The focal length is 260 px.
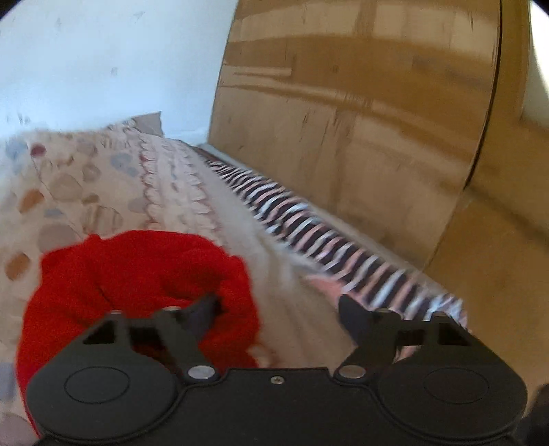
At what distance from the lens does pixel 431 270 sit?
2.006ft

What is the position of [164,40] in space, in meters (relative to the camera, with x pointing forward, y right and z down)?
(0.940, -0.585, -1.021)

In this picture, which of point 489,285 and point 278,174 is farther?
point 278,174

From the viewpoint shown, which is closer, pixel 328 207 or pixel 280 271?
pixel 280 271

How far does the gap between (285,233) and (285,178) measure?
0.471 meters

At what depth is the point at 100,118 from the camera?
965 millimetres

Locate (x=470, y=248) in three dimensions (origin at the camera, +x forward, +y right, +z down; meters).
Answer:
(0.516, 0.488, 0.028)

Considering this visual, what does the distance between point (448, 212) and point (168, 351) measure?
2.228 feet

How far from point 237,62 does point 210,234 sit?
114.5 centimetres

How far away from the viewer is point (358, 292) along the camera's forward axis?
41.9cm

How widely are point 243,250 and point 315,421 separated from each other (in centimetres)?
35.3

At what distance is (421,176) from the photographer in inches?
23.17

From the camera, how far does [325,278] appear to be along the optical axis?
0.417m

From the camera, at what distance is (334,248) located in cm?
50.3

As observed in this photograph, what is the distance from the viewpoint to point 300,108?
33.80 inches

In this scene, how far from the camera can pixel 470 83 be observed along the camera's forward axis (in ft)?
1.359

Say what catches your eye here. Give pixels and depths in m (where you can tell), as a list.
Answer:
- patterned duvet [86,192]: 0.383 m
- red knit garment [137,285]

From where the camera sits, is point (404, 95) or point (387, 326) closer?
point (387, 326)
